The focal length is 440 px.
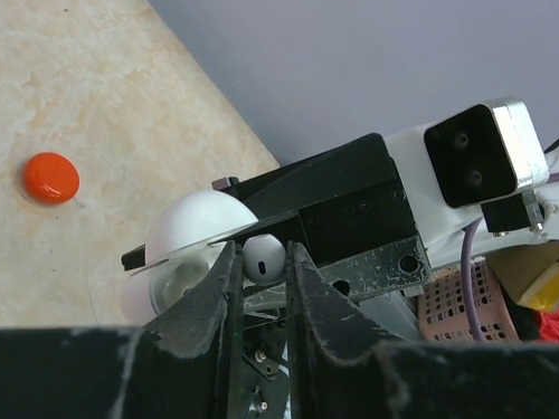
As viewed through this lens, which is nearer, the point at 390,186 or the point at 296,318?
the point at 296,318

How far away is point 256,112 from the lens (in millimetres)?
761

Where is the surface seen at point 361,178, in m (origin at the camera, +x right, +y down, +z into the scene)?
(0.036, -0.014, 0.194)

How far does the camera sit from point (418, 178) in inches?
8.37

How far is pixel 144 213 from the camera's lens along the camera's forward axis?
475 mm

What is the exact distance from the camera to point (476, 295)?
855mm

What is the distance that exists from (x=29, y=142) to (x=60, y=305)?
15.7 centimetres

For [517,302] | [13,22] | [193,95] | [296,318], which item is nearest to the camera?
[296,318]

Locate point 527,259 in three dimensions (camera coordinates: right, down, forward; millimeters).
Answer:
(426, 86, 764)

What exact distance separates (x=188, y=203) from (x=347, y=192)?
0.08 m

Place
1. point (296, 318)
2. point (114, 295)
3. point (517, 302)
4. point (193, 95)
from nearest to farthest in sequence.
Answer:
point (296, 318) < point (114, 295) < point (193, 95) < point (517, 302)

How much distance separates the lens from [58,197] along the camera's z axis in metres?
0.38

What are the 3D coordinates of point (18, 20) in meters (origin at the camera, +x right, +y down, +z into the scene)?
(-0.276, -0.200, 0.442)

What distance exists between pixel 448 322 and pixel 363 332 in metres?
0.87

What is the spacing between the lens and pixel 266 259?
0.14 meters

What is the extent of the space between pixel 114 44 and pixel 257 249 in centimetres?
50.9

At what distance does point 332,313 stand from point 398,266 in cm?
11.1

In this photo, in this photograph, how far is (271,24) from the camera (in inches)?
26.47

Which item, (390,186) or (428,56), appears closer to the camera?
(390,186)

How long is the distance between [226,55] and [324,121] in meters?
0.20

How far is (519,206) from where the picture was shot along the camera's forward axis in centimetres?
18.9

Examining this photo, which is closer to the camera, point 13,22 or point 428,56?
point 13,22

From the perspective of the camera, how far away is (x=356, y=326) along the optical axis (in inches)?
3.18
